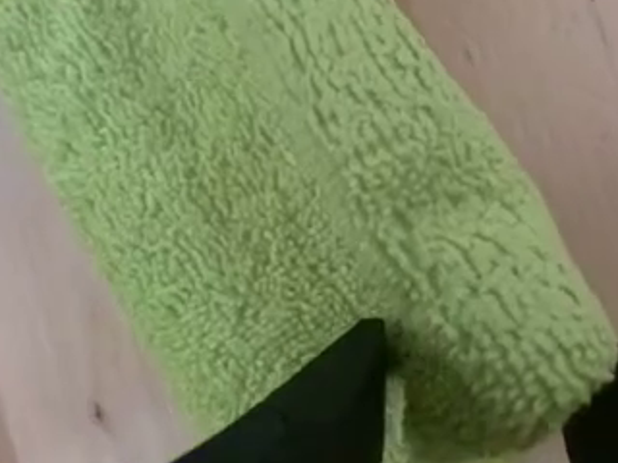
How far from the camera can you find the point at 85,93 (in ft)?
0.472

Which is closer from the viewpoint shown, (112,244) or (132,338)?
(112,244)

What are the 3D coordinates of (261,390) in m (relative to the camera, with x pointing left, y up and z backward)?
(0.009, -0.031, -0.125)

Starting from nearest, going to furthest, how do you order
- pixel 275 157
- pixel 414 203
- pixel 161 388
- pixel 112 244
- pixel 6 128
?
pixel 414 203, pixel 275 157, pixel 112 244, pixel 161 388, pixel 6 128

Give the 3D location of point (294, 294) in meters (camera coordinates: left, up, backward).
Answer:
(0.002, -0.012, -0.121)

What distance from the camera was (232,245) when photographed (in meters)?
0.128

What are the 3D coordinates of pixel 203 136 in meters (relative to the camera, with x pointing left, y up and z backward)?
(0.020, 0.019, -0.131)

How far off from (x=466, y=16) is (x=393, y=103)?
41 mm

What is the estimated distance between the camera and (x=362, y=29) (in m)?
0.111

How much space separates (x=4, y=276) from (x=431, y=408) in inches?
5.19

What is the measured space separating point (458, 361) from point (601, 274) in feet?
0.161

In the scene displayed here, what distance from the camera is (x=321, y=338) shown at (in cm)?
11.7

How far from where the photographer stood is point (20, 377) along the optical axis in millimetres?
182

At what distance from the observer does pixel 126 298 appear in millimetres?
143

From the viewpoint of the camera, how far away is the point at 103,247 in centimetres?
14.4

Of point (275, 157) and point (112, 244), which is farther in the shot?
point (112, 244)

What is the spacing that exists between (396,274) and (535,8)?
0.069 metres

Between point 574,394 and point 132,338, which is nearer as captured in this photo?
point 574,394

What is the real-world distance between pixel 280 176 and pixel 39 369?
3.86 inches

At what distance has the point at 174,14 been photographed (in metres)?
0.134

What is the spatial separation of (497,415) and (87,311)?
11.9 cm

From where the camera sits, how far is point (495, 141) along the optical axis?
101 mm

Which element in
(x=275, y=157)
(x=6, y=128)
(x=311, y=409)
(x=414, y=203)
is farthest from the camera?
(x=6, y=128)
